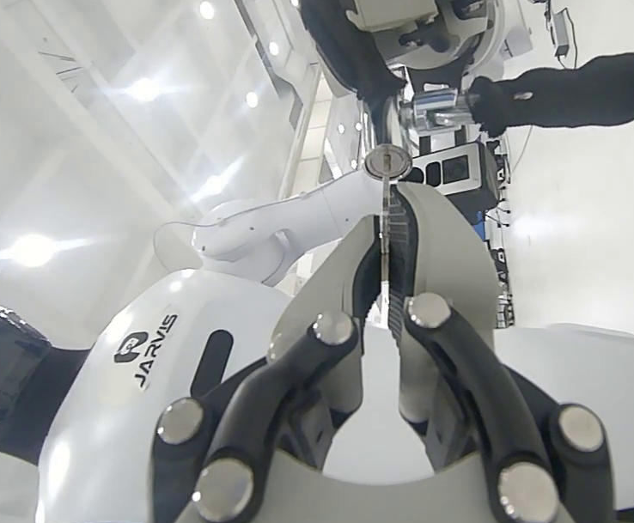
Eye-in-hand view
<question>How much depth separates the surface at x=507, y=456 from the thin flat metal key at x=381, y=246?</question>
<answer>Estimated 4.8cm.</answer>
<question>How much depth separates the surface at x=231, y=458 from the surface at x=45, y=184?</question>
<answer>Estimated 333.8cm.</answer>
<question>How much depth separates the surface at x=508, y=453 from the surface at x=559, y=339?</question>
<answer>Estimated 37.0cm.</answer>
